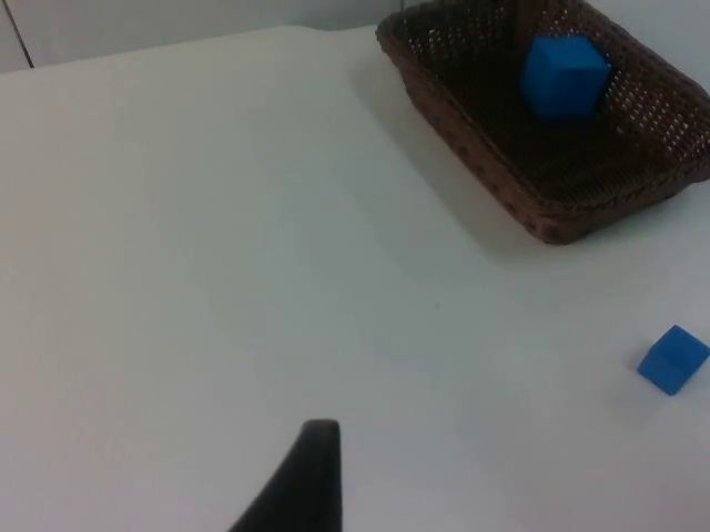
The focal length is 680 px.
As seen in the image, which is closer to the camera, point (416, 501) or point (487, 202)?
point (416, 501)

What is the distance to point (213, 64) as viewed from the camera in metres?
0.691

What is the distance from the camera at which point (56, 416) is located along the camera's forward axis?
0.435m

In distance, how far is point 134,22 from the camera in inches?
26.91

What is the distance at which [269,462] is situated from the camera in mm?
416

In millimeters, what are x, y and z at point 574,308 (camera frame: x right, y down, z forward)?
(155, 22, 493)

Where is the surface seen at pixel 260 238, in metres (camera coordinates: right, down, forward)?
(-0.078, -0.031, 0.536)

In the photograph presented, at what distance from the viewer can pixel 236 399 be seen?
44.4 centimetres

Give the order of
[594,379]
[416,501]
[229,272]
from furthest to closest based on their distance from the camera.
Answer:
[229,272] → [594,379] → [416,501]

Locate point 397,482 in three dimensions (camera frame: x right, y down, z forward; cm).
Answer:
(2.3, 12.3, 40.9)

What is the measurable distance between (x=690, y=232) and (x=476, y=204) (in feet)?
0.552

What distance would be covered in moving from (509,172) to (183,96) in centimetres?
33.7

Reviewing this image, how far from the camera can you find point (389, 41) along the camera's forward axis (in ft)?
1.957

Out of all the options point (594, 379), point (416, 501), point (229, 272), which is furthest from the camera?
point (229, 272)

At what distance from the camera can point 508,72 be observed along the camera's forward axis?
0.662 meters

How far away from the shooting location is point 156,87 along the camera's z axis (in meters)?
0.665

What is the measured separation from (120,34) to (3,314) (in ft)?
1.104

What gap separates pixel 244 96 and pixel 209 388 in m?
0.323

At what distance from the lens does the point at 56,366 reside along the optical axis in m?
0.459

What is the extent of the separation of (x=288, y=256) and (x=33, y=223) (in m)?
0.206

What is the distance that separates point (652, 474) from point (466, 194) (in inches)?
10.25

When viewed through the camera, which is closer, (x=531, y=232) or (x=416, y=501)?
(x=416, y=501)

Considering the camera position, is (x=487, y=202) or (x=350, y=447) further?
(x=487, y=202)
